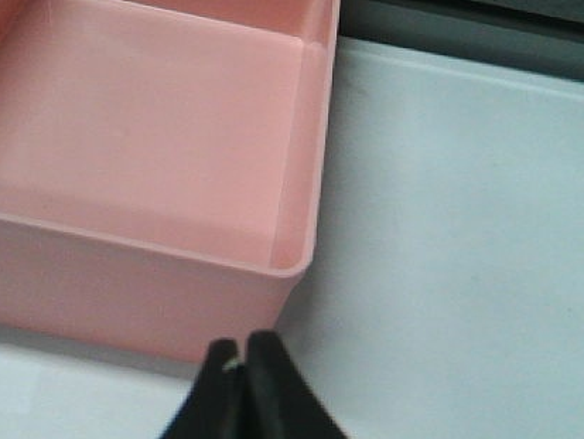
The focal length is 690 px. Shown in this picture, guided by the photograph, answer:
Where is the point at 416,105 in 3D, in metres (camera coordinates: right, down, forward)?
(0.094, -0.087, 0.535)

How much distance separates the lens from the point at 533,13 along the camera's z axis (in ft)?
1.838

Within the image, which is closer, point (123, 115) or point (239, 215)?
point (239, 215)

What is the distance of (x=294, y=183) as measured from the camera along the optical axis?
1.297 ft

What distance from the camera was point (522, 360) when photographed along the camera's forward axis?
1.324 ft

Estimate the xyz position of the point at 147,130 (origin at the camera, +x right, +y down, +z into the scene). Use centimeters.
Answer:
(-9.6, -5.9, 45.9)

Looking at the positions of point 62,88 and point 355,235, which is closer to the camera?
point 355,235

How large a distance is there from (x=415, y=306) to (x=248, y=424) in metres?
0.332

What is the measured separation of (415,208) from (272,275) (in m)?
0.205

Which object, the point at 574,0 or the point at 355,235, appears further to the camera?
the point at 574,0

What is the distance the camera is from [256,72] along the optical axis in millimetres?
520

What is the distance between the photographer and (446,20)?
564mm

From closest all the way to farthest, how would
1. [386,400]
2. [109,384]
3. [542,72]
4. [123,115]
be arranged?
[109,384] < [386,400] < [123,115] < [542,72]

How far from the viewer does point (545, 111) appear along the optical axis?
56.1 centimetres

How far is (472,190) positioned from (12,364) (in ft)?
1.030

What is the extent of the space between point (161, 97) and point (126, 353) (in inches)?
7.93

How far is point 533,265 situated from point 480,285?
4.4cm

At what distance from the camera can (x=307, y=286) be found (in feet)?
1.333

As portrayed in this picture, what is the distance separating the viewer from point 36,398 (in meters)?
0.331

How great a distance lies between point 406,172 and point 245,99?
125 mm

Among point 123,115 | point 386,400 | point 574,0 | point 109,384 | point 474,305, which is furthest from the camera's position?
point 574,0

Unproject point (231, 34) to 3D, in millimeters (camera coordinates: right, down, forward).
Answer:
(-48, -146, 545)

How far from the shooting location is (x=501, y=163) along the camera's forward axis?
51.0cm
